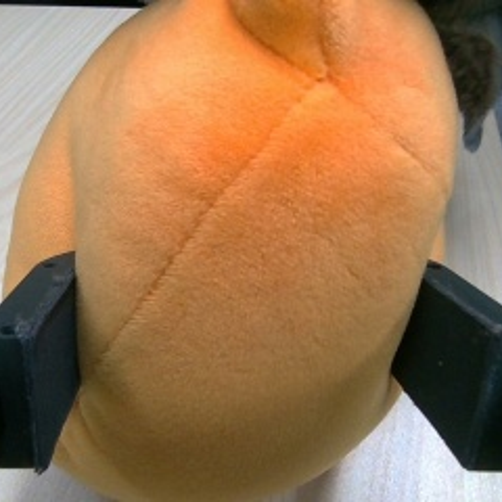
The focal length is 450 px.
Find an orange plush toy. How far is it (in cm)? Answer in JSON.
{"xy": [239, 178], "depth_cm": 6.6}
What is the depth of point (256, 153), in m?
0.065
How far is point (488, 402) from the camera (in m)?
0.069
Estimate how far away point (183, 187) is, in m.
0.067
